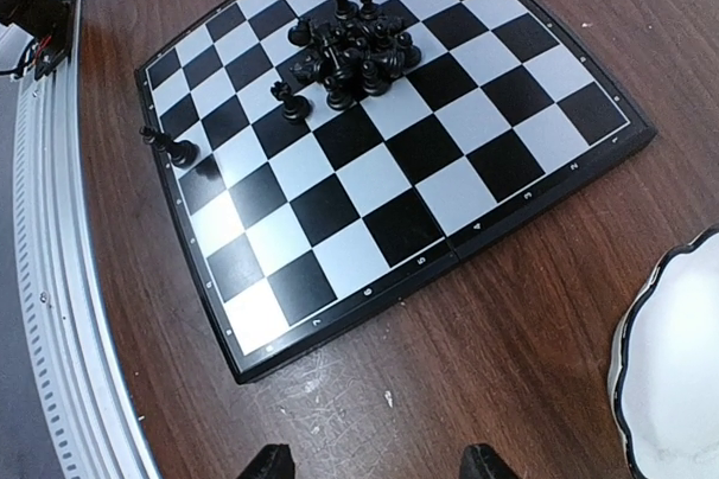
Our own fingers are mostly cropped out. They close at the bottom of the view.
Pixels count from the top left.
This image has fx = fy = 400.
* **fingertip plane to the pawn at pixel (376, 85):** 18 centimetres.
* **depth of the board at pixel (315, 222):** 22 centimetres.
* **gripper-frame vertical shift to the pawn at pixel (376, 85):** Up 9 centimetres.
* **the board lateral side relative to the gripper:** Left.
